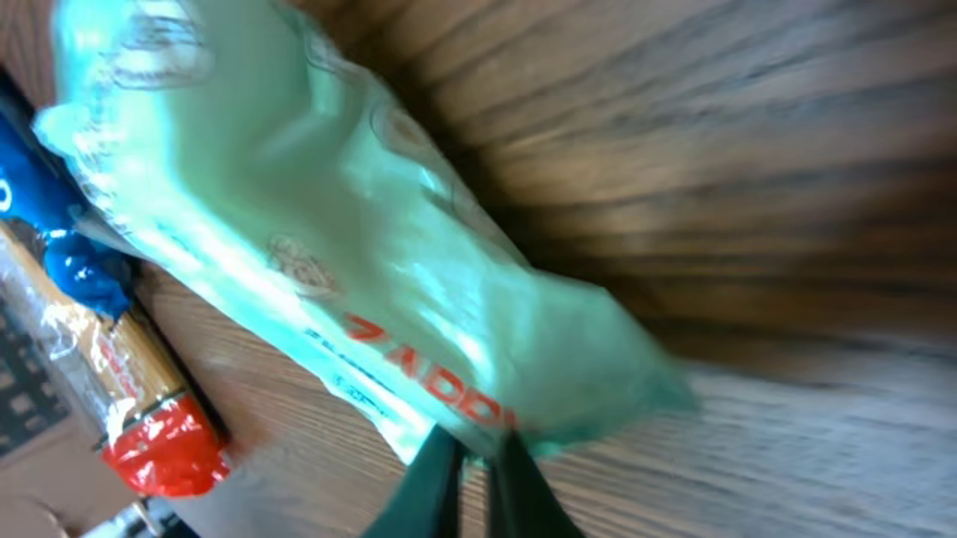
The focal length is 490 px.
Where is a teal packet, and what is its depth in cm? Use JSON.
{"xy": [257, 165], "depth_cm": 8.2}
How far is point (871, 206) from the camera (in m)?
0.063
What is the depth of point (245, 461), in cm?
32.5
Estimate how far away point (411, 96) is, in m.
0.102
